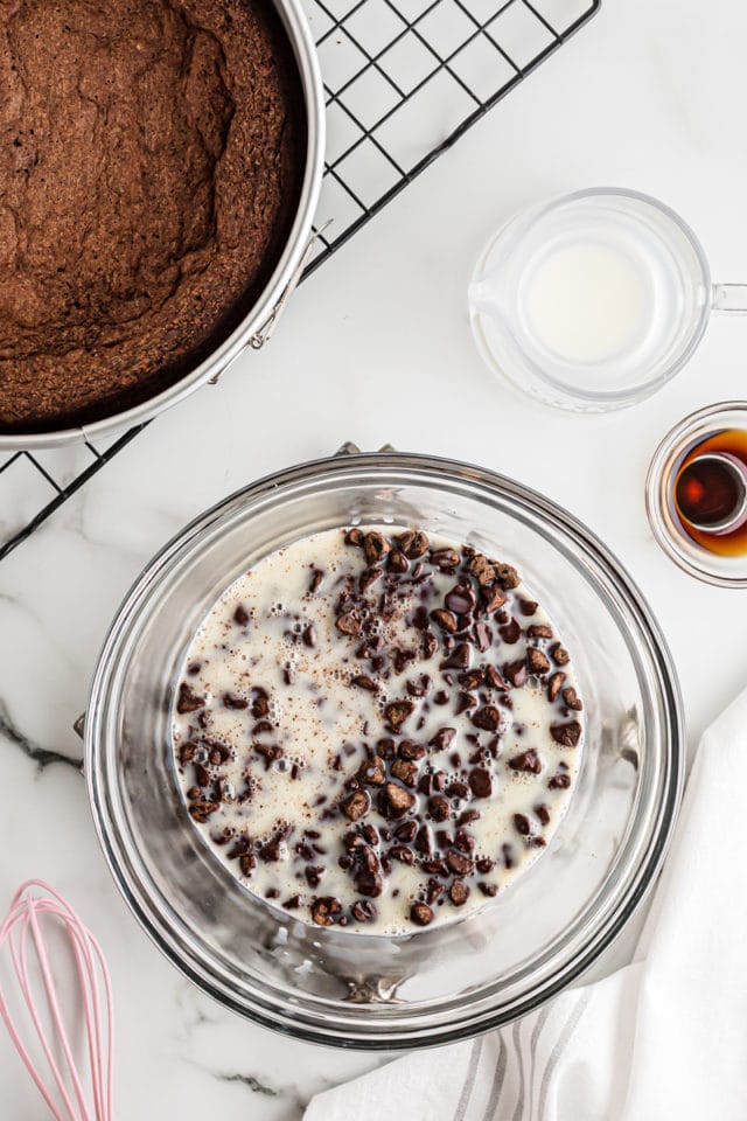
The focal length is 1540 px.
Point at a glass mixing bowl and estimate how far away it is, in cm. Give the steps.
Location: (440, 956)
Endpoints: (113, 872), (669, 662)
Size in the image = sqrt((669 - 113)^2 + (872 - 662)^2) = 594 px
True size ≈ 24.8 cm
Depth = focal length * true size / size in the image = 1540 * 24.8 / 594 = 64.3 cm
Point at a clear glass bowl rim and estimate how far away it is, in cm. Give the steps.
Location: (593, 937)
Endpoints: (192, 979), (588, 530)
Size in the image = sqrt((588 - 192)^2 + (979 - 530)^2) = 599 px
True size ≈ 24.2 cm
Depth = focal length * true size / size in the image = 1540 * 24.2 / 599 = 62.2 cm
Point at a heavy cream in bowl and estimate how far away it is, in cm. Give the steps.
Location: (376, 729)
Endpoints: (173, 729), (583, 729)
Size in the image = 583 - 173 = 410 px
True size ≈ 17.1 cm
Depth = focal length * true size / size in the image = 1540 * 17.1 / 410 = 64.2 cm
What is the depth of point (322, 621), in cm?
64.1
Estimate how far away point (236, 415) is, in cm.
65.3
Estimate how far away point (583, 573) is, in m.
0.646
